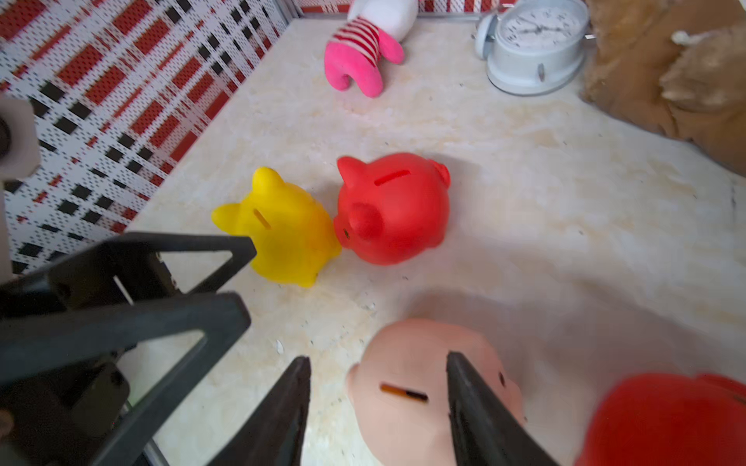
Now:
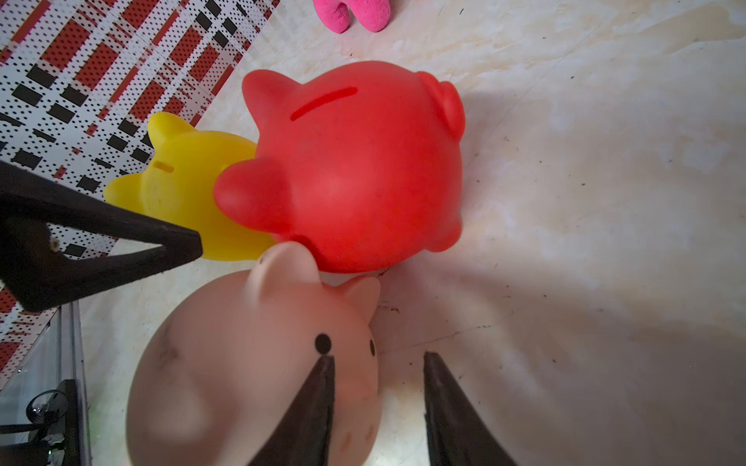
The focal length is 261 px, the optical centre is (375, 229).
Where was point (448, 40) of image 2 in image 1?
[423, 116]
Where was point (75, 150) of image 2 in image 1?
[73, 160]
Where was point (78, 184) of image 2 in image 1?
[72, 192]
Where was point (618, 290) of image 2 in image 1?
[512, 258]
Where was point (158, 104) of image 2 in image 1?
[156, 121]
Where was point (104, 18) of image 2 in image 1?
[118, 44]
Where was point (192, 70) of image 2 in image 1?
[189, 93]
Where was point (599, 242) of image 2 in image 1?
[504, 238]
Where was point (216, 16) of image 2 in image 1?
[215, 49]
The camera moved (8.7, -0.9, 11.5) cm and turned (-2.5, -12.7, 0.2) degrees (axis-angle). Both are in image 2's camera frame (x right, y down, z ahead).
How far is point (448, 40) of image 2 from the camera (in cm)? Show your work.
Same point in image 1: (423, 116)
Lens distortion: small, but non-square pixels can throw off triangulation
Estimated depth ~ 24.2 cm
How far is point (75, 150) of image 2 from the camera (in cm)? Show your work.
Same point in image 1: (73, 160)
Lens distortion: small
Without the rotation = (73, 160) rotated by (2.5, 12.7, -0.2) degrees = (180, 163)
Shift in x = 180 - 75 = 105 px
Pixels from centre = 180 - 375 = -195 px
Depth = (focal length * move right - pixels from centre * move ahead) / shift = (261 * 8.7 - (-195) * 11.5) / 105 = (2270.7 - (-2242.5)) / 105 = 4513.2 / 105 = 43.0 cm
